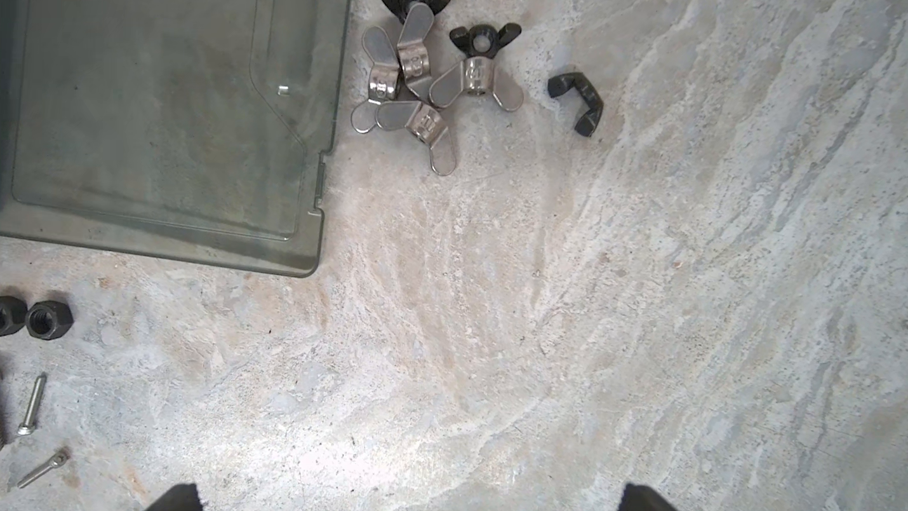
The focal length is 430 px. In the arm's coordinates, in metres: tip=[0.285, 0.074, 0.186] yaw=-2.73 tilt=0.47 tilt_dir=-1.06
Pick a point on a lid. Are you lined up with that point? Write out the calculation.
Lid: at (129, 89)
Spot straight below the gripper: (416, 348)
Error right in the picture ≈ -0.178 m
Error up in the picture ≈ 0.153 m
Picture right, in the arm's axes = (cos(yaw), sin(yaw)) = (cos(-2.73), sin(-2.73)) = (-0.916, -0.400)
Picture up, in the arm's axes = (-sin(yaw), cos(yaw)) = (0.400, -0.916)
Move = error right × picture right + error up × picture up = -0.178 × (-0.916, -0.400) + 0.153 × (0.400, -0.916) = (0.224, -0.069) m
Target = tip + move = (0.285, 0.074) + (0.224, -0.069) = (0.509, 0.005) m
Distance to move = √(0.224² + (-0.069)²) = 0.234 m
Lined up (within 0.02 m)? 0.234 ≥ 0.02, so no
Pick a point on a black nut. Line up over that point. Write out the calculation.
Black nut: at (49, 320)
Spot straight below the gripper: (416, 348)
Error right in the picture ≈ -0.236 m
Error up in the picture ≈ 0.018 m
Picture right, in the arm's axes = (cos(yaw), sin(yaw)) = (cos(-2.73), sin(-2.73)) = (-0.916, -0.400)
Picture up, in the arm's axes = (-sin(yaw), cos(yaw)) = (0.400, -0.916)
Move = error right × picture right + error up × picture up = -0.236 × (-0.916, -0.400) + 0.018 × (0.400, -0.916) = (0.223, 0.078) m
Target = tip + move = (0.285, 0.074) + (0.223, 0.078) = (0.508, 0.152) m
Distance to move = √(0.223² + 0.078²) = 0.236 m
Lined up before the move (within 0.02 m)? 0.236 ≥ 0.02, so no
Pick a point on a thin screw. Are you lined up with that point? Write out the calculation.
Thin screw: at (28, 425)
Spot straight below the gripper: (416, 348)
Error right in the picture ≈ -0.249 m
Error up in the picture ≈ -0.046 m
Picture right, in the arm's axes = (cos(yaw), sin(yaw)) = (cos(-2.73), sin(-2.73)) = (-0.916, -0.400)
Picture up, in the arm's axes = (-sin(yaw), cos(yaw)) = (0.400, -0.916)
Move = error right × picture right + error up × picture up = -0.249 × (-0.916, -0.400) + (-0.046) × (0.400, -0.916) = (0.210, 0.142) m
Target = tip + move = (0.285, 0.074) + (0.210, 0.142) = (0.495, 0.216) m
Distance to move = √(0.210² + 0.142²) = 0.254 m
Lined up (within 0.02 m)? 0.254 ≥ 0.02, so no
